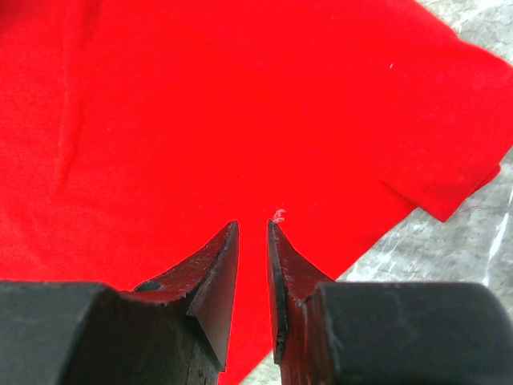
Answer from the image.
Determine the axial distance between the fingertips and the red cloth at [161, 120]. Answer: 10.7 cm
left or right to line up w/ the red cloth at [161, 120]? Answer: left
